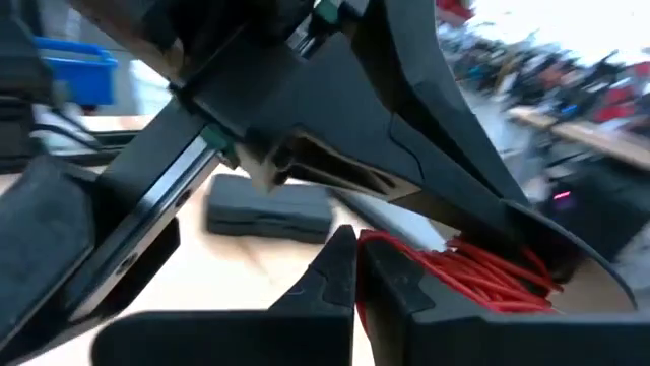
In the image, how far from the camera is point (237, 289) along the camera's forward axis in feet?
1.062

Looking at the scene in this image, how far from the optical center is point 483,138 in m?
0.083

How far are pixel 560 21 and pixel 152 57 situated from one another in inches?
167.99

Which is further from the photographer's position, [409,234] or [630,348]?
[409,234]

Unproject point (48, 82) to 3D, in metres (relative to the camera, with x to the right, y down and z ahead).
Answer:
(-0.319, -0.117, 0.373)

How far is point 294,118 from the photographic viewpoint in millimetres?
63

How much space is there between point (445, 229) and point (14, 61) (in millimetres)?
452

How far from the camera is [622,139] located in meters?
1.837

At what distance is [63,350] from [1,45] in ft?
1.007

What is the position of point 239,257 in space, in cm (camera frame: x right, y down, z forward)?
(-9.6, 8.0, 36.2)

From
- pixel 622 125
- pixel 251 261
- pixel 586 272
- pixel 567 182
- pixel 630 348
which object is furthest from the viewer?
pixel 622 125

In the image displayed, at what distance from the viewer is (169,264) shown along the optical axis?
1.082ft

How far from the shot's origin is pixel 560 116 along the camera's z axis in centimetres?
199.5

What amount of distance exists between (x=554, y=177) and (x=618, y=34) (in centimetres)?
175.8

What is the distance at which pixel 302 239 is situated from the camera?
1.334 feet

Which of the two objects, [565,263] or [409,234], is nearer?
[565,263]

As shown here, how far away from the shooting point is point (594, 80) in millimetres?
2567

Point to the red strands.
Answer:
(488, 273)
